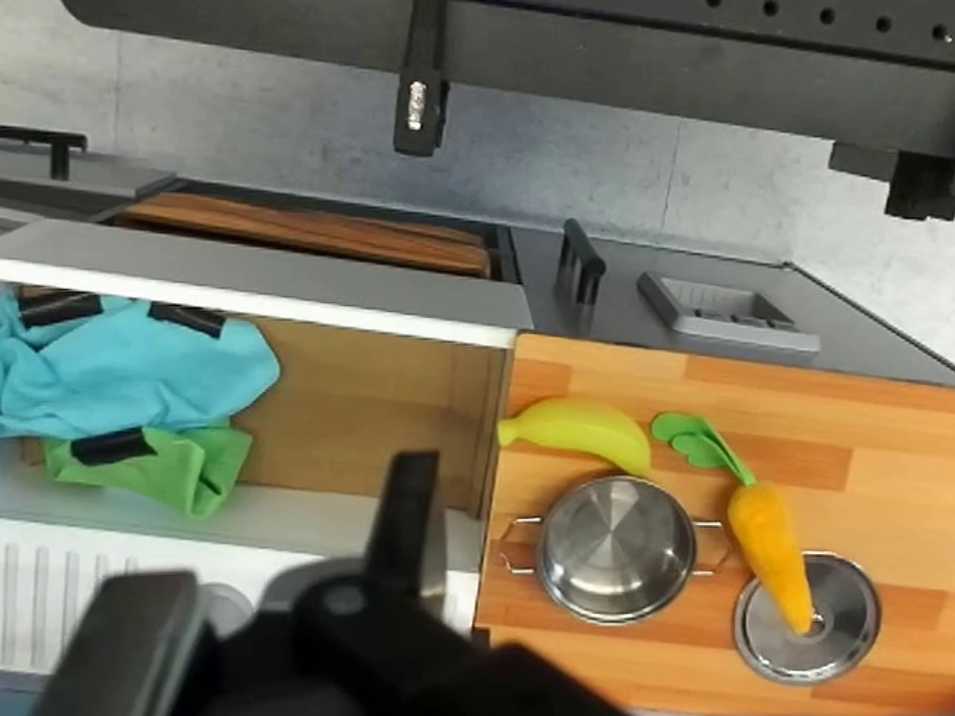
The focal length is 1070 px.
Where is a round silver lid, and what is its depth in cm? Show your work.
Pixel: (847, 630)
Opposite edges: (742, 657), (874, 587)
Span in pixels = √((874 − 742)² + (657 − 587)²) = 149 px
Physical span ≈ 10.0 cm
Distance from the camera = focal length × physical span ÷ span in pixels = 1070 × 10.0 ÷ 149 = 71.8 cm
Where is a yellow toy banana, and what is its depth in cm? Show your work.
Pixel: (578, 430)
Opposite edges: (511, 416), (651, 446)
Span in pixels = √((651 − 511)² + (446 − 416)²) = 143 px
Physical span ≈ 8.9 cm
Distance from the camera = focal length × physical span ÷ span in pixels = 1070 × 8.9 ÷ 143 = 66.6 cm
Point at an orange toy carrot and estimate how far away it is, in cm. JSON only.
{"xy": [767, 546], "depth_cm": 67.7}
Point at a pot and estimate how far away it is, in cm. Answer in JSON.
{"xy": [618, 546], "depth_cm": 69.3}
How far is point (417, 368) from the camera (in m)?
0.772
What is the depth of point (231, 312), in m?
0.728
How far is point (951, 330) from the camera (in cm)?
130.9
